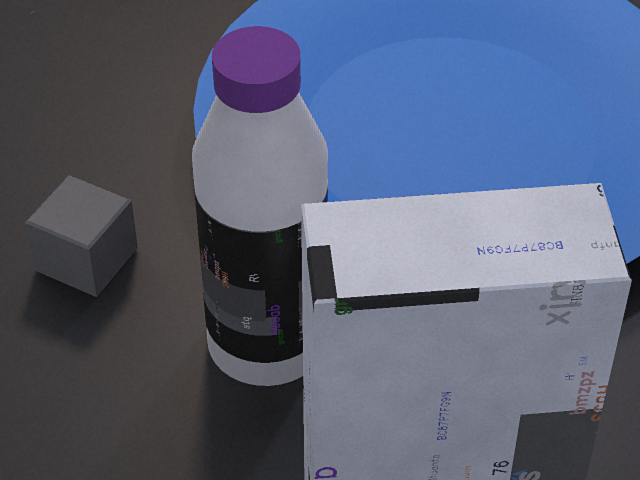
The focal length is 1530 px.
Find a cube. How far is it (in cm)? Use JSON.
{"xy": [82, 235], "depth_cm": 62.6}
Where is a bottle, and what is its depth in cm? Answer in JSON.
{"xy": [256, 204], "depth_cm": 53.7}
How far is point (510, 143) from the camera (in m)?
0.703
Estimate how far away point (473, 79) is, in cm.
73.2
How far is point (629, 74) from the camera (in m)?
0.722
